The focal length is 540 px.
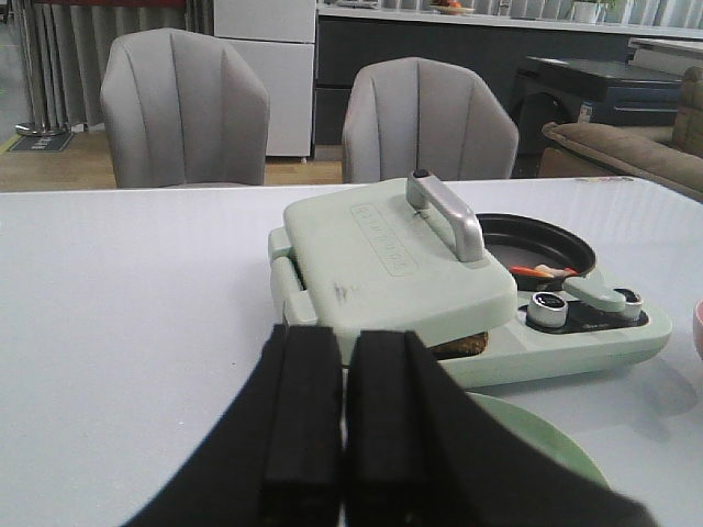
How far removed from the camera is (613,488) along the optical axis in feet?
1.358

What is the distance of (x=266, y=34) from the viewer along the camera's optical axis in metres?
3.113

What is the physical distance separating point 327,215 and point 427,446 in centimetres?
49.2

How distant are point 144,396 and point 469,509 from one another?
457 mm

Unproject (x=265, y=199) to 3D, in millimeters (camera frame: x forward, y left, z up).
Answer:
(887, 144, 66)

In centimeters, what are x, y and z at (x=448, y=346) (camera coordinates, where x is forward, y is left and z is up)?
(44.2, -7.9, -8.8)

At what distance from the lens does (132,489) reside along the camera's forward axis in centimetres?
38.2

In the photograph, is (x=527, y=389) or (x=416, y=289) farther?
(x=527, y=389)

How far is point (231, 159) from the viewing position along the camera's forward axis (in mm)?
1748

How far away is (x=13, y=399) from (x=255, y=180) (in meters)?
1.350

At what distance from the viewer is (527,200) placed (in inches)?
38.44

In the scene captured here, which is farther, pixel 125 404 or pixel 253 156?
pixel 253 156

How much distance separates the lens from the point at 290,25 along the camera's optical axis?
3110mm

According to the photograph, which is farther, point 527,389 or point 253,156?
point 253,156

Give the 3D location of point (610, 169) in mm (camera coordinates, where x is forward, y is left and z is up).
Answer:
(1701, -808, 218)

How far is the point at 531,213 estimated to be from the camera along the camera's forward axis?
0.916 m

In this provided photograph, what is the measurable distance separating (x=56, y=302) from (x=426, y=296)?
15.88 inches

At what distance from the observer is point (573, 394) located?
0.506 m

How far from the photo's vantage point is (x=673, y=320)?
2.093ft

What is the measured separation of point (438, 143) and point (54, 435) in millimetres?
1239

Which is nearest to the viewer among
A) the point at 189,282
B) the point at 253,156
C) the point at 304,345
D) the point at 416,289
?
the point at 304,345

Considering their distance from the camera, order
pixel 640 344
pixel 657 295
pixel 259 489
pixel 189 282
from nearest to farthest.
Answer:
pixel 259 489
pixel 640 344
pixel 189 282
pixel 657 295

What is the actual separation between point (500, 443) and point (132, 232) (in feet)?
2.437
